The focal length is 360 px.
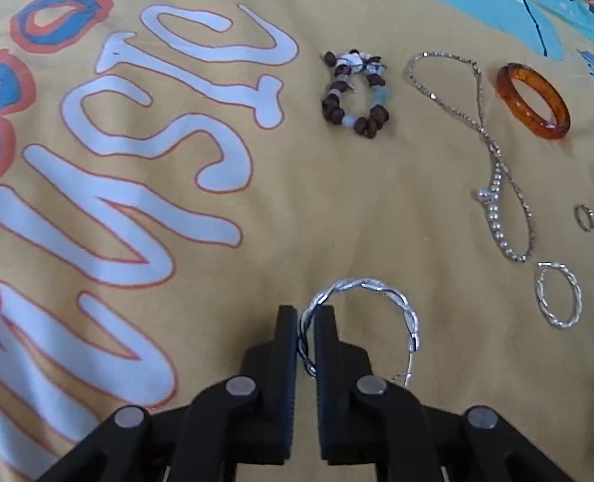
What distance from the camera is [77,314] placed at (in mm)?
112

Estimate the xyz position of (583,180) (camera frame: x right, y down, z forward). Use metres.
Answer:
(0.212, -0.042, 0.202)

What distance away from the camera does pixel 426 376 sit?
5.21 inches

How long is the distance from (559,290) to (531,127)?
124mm

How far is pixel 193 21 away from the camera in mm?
196

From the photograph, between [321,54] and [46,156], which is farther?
[321,54]

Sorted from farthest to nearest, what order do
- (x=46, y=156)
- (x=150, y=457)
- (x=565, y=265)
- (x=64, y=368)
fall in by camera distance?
(x=565, y=265) → (x=46, y=156) → (x=64, y=368) → (x=150, y=457)

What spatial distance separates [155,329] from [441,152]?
0.559ft

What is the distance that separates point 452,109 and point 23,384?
0.266m

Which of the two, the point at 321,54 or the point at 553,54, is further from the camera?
the point at 553,54

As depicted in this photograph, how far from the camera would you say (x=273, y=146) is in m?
0.168

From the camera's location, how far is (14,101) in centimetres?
14.9

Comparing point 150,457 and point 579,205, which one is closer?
point 150,457

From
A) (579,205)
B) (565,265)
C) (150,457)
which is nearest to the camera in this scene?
(150,457)

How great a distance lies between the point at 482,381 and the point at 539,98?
9.16 inches

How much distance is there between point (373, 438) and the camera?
2.68 inches

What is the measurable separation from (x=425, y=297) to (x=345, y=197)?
2.29 inches

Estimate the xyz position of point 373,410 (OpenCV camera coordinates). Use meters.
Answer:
(0.017, 0.038, 0.073)

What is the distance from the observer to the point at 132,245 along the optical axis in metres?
0.129

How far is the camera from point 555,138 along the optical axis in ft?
0.701

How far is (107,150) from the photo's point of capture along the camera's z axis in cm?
14.5

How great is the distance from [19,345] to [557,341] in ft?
0.803

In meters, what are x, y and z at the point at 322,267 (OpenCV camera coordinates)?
(0.010, 0.011, 0.146)
